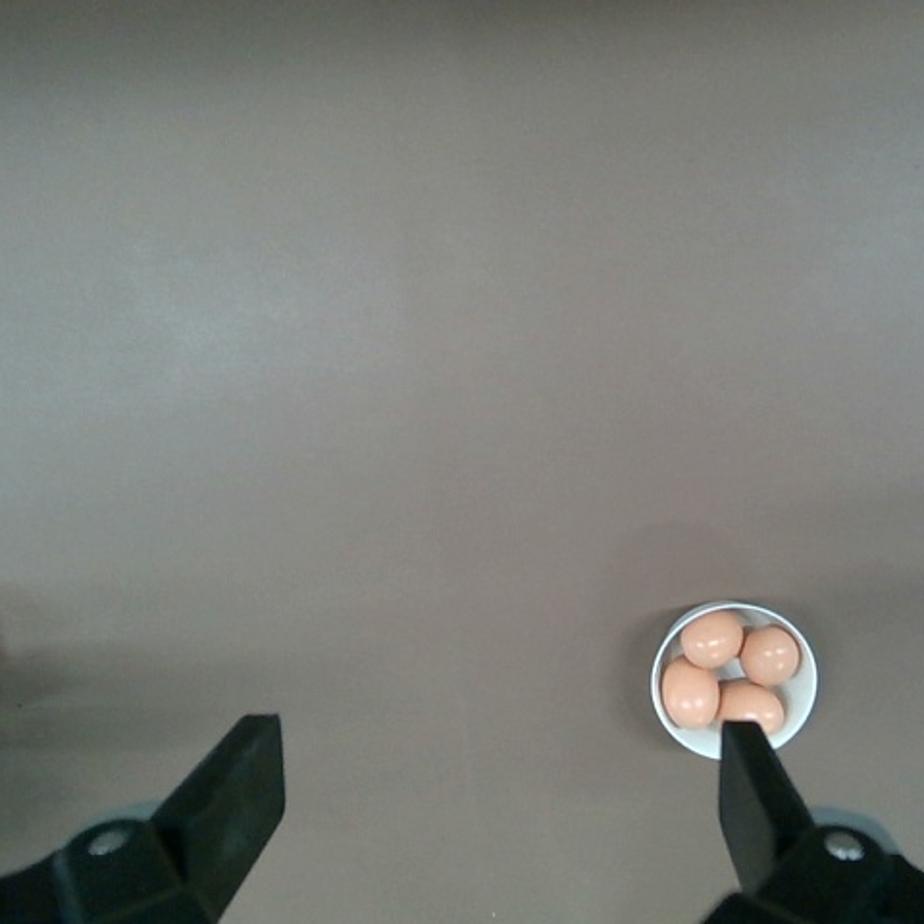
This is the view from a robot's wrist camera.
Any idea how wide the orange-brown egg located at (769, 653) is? 0.040 metres
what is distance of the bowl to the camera 0.541 metres
